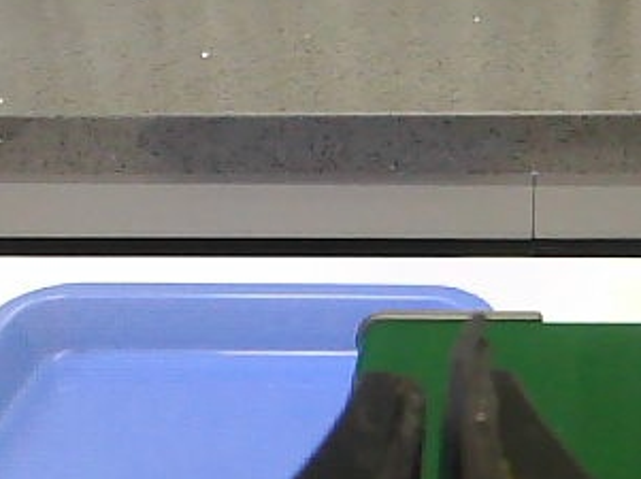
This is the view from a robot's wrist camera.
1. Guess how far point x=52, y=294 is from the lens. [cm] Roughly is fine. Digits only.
57
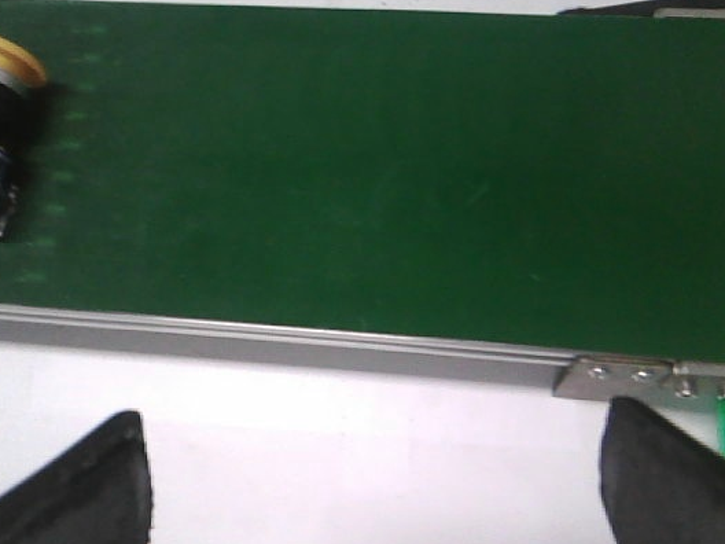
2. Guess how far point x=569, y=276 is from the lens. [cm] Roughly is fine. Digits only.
26
